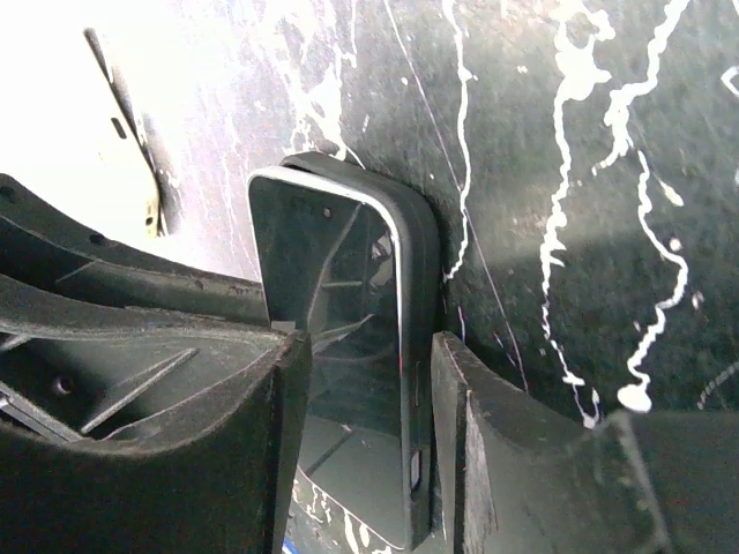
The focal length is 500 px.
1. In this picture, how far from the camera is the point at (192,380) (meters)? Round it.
0.19 meters.
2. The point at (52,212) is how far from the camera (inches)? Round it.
7 inches.
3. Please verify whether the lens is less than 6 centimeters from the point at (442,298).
No.
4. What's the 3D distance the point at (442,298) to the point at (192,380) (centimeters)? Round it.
10 centimeters.
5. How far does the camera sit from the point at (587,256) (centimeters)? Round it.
10 centimeters.
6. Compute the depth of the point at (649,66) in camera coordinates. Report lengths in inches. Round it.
3 inches.
